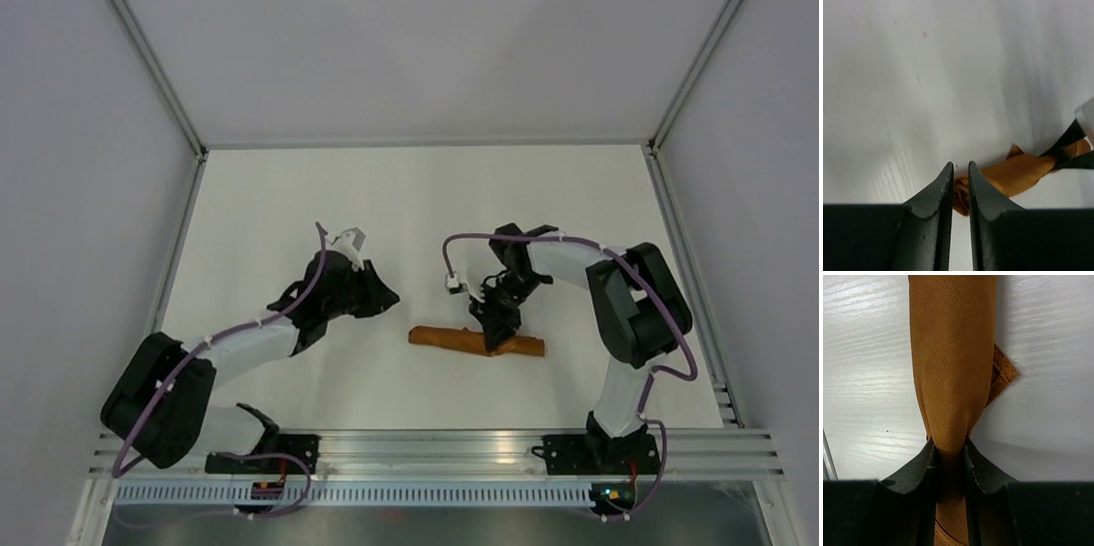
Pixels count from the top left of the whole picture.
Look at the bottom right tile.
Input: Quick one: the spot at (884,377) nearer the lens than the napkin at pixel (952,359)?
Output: Nope
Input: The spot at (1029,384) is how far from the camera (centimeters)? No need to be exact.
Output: 12
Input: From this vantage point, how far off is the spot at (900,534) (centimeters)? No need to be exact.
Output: 5
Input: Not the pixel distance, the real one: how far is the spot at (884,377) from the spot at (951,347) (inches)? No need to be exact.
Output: 3
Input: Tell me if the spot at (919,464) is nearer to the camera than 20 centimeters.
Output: Yep
